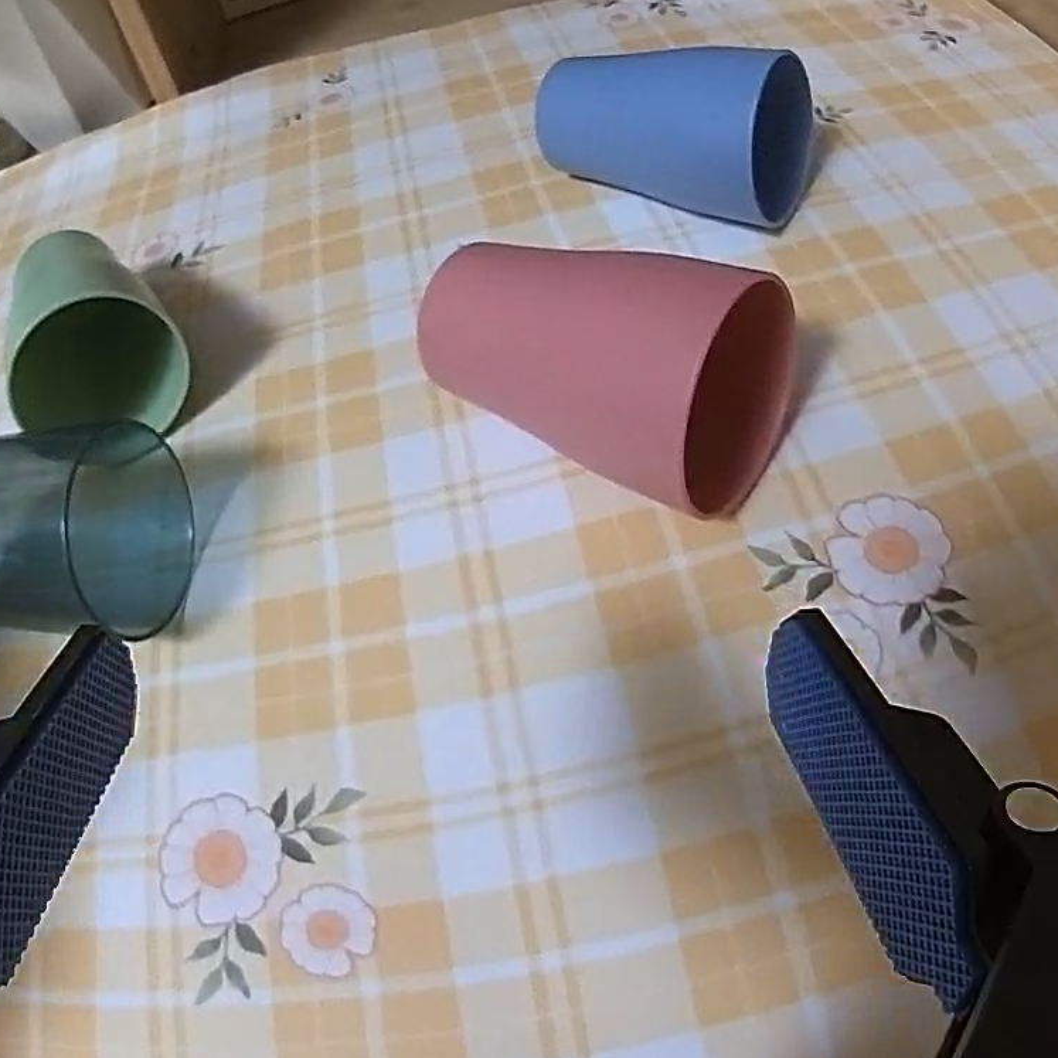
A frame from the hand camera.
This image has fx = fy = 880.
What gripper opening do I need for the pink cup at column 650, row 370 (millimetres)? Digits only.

64

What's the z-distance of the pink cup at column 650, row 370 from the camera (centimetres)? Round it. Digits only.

22

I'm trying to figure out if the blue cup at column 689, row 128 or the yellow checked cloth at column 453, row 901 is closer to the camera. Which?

yellow checked cloth

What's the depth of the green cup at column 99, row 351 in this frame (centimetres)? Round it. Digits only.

36

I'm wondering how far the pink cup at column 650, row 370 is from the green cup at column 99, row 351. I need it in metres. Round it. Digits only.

0.25

